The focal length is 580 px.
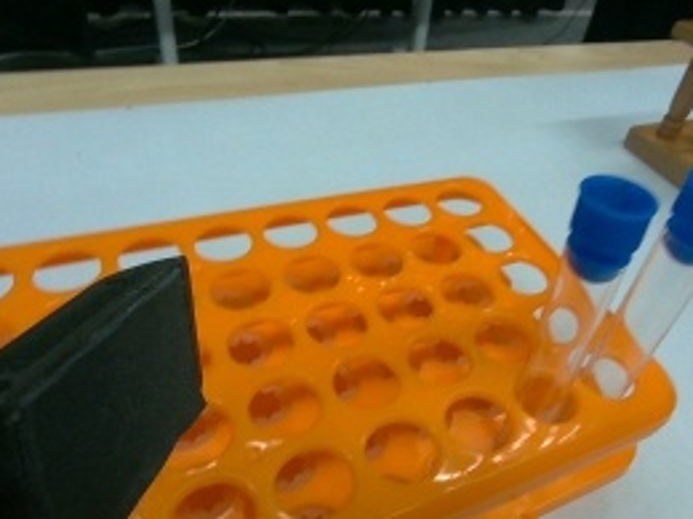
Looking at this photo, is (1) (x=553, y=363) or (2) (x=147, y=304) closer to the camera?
(2) (x=147, y=304)

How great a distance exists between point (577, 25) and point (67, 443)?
2863mm

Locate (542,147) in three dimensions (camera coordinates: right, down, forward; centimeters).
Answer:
(12.7, -7.2, 36.1)

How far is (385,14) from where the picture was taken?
2246mm

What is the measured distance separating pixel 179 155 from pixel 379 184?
0.107m

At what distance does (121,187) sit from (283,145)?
8.9 centimetres

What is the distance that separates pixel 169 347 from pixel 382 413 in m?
0.081

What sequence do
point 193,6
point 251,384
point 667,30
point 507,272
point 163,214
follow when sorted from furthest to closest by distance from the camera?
point 193,6
point 667,30
point 163,214
point 507,272
point 251,384

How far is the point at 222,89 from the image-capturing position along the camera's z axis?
16.73 inches

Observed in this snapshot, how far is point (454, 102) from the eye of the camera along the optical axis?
0.398 meters

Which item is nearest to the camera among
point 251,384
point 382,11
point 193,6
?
point 251,384

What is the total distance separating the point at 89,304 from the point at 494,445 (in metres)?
0.108

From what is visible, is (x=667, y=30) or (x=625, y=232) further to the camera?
(x=667, y=30)

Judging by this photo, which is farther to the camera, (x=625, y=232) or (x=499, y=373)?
(x=499, y=373)

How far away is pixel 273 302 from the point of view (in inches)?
7.00

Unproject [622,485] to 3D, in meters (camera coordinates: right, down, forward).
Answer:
(0.095, 0.078, 0.188)

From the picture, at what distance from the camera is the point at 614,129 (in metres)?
0.389

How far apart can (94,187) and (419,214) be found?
0.158 metres

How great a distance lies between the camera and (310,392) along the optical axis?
0.509ft

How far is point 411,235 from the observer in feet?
0.673

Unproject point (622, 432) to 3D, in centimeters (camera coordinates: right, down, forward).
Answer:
(7.6, 4.8, 15.1)

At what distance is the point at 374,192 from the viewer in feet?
0.732

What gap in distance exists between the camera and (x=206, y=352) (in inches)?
6.43
